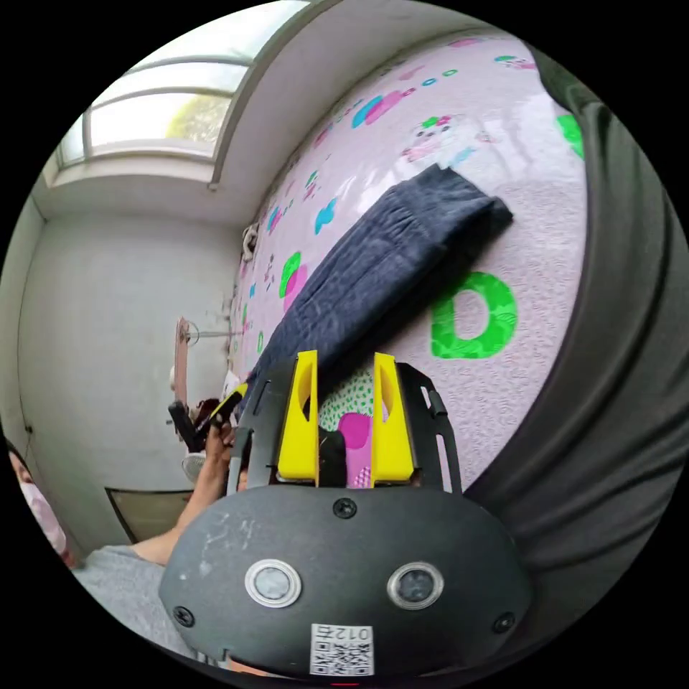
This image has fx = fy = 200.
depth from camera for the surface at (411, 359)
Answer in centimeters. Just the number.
29.0

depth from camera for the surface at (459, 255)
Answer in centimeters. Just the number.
23.2

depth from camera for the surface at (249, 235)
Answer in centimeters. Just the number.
147.1

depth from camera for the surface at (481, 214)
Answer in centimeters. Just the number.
18.5

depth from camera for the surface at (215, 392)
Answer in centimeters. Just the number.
203.2

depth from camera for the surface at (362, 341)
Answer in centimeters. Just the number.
37.2

